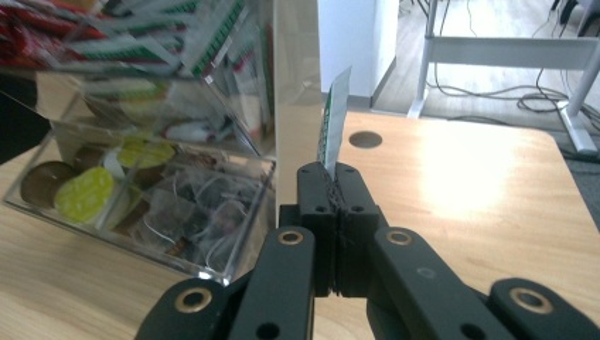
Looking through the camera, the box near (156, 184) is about 28.1 cm away.
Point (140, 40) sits 19.1 cm from the camera.
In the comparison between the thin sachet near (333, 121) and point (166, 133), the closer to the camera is the thin sachet near (333, 121).
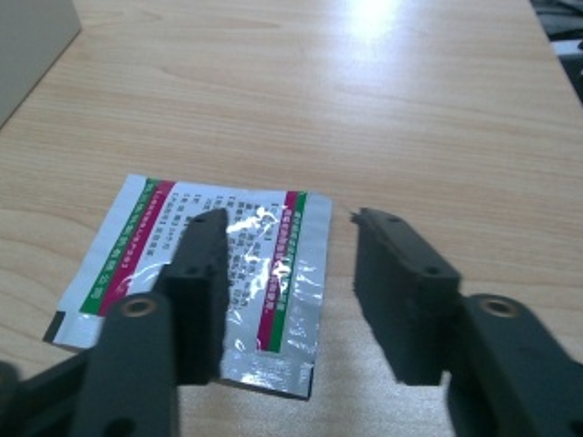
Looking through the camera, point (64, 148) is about 16.7 cm away.
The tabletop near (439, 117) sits 19.1 cm from the camera.
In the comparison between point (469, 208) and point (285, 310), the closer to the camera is point (285, 310).
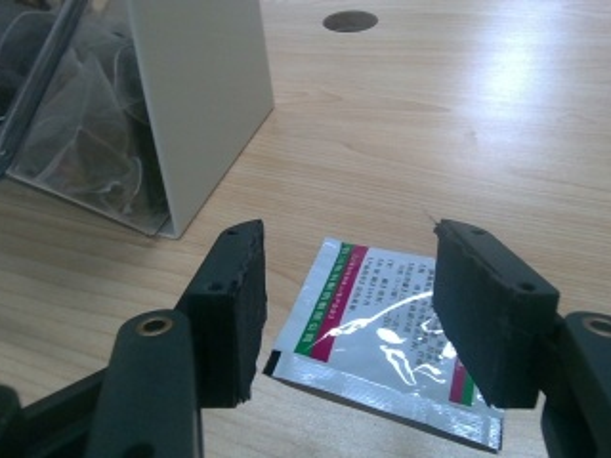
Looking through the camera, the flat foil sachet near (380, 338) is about 15.6 cm away.
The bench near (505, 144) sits 23.7 cm from the camera.
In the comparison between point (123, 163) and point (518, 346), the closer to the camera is point (518, 346).
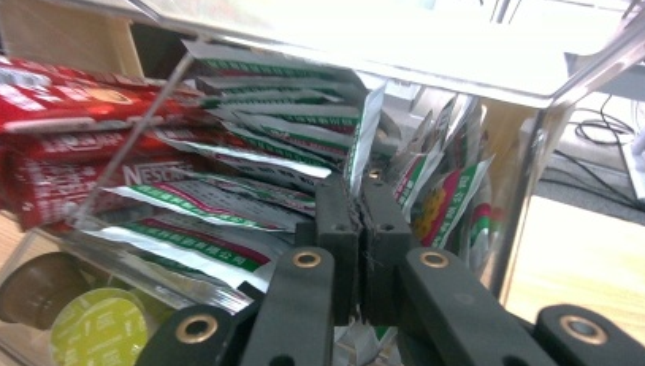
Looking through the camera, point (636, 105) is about 183.2 cm away.
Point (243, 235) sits 12.2 cm from the camera.
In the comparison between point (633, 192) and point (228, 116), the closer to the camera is point (228, 116).
